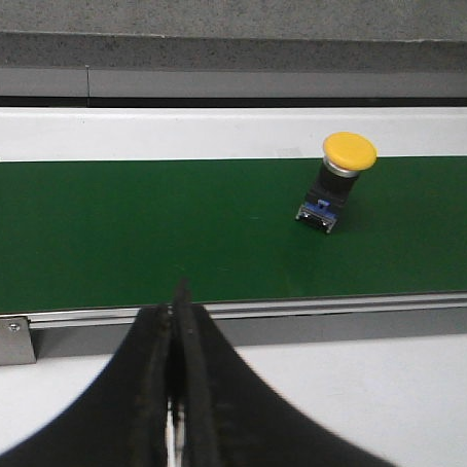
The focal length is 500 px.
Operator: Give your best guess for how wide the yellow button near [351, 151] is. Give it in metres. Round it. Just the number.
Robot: 0.04
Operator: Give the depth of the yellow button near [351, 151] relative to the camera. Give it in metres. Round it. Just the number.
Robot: 0.37
